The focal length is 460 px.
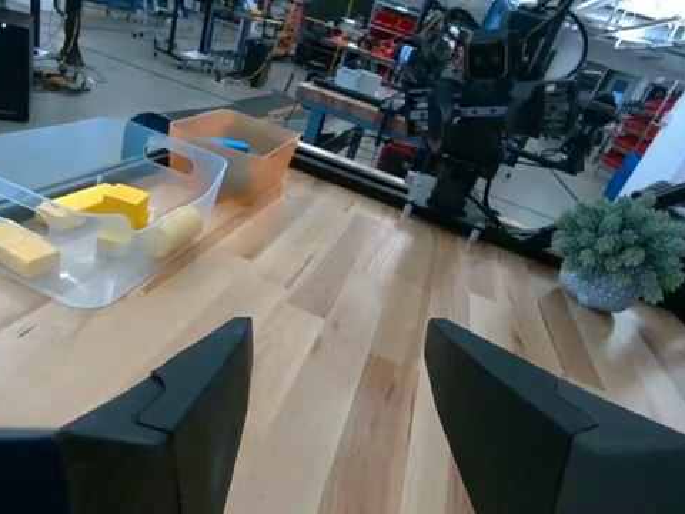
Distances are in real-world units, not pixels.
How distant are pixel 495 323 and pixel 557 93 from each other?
0.893 feet

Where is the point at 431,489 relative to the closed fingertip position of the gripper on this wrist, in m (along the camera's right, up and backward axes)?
(0.052, -0.120, -0.172)

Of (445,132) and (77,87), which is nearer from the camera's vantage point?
(445,132)

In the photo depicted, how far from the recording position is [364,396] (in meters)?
0.334

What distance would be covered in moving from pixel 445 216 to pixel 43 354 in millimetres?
582

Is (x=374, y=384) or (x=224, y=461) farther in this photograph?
(x=374, y=384)

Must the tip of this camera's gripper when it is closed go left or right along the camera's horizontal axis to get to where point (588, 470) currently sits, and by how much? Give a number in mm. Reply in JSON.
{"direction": "right", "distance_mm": 28}

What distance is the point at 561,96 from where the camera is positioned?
0.542m

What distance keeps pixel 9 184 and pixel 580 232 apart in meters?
0.593

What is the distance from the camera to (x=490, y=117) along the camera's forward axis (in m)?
0.643

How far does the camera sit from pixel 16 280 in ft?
1.030

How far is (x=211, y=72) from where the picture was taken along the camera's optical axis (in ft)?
16.997

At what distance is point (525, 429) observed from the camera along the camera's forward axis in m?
0.070

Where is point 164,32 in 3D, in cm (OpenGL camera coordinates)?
(-222.9, 281.8, -562.5)

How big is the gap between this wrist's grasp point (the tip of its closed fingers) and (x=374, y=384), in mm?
252

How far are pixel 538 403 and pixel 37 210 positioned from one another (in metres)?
0.309

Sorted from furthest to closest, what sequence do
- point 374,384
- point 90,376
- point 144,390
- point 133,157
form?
point 133,157 > point 374,384 > point 90,376 > point 144,390

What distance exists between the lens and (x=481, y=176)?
0.719 meters

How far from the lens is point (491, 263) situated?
0.656m

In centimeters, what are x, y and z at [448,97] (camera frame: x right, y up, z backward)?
(14.4, 21.7, -64.6)

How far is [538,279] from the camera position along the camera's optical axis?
0.662 m

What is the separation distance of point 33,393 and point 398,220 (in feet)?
1.754

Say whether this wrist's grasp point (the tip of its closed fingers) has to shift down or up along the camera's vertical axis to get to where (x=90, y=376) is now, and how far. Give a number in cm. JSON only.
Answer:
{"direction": "down", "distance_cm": 5.2}

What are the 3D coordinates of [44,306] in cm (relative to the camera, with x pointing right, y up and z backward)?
(-20.8, -3.4, -30.5)

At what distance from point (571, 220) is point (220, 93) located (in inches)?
188.17

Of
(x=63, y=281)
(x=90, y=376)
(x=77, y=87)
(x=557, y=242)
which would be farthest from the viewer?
(x=77, y=87)

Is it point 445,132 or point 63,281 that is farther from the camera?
point 445,132
